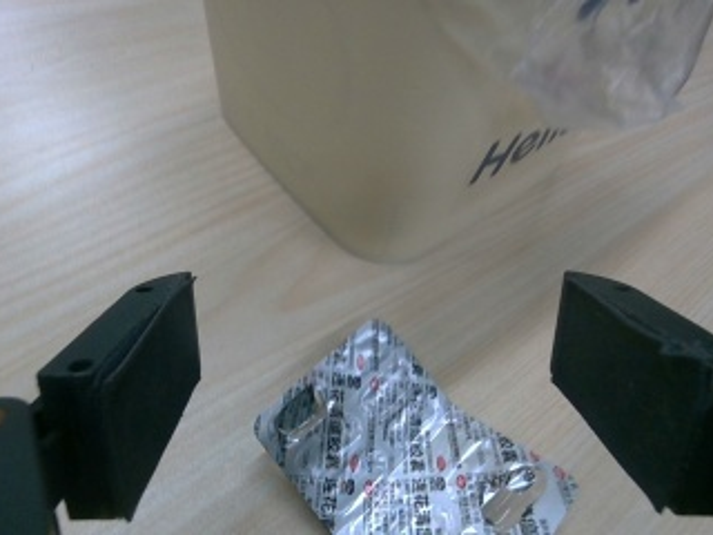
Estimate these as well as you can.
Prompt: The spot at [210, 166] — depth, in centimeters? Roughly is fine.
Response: 23cm

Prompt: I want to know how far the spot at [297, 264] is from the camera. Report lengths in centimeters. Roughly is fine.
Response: 20cm

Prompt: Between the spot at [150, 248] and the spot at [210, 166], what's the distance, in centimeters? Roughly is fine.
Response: 5cm

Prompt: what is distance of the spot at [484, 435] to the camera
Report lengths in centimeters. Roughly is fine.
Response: 16cm

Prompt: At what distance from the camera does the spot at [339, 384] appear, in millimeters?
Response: 154mm

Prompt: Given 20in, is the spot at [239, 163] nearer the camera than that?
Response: yep

